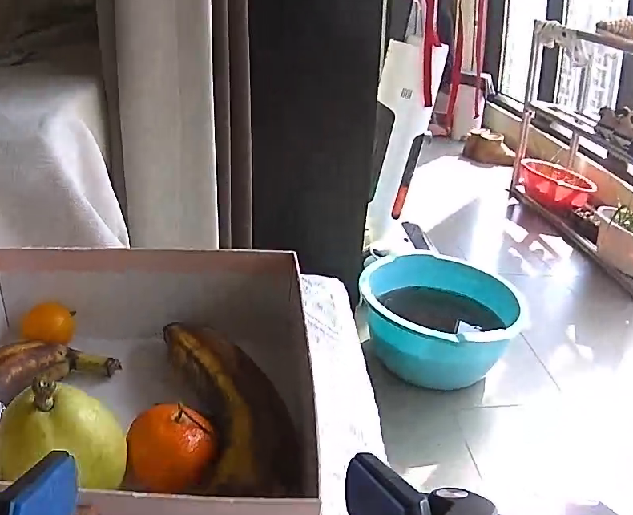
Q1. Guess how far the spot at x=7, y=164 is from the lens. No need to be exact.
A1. 0.38 m.

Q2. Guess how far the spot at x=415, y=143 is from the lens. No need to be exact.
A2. 1.46 m.

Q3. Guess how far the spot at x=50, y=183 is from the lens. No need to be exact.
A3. 0.39 m.

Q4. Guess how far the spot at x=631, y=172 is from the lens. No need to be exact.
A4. 2.13 m.

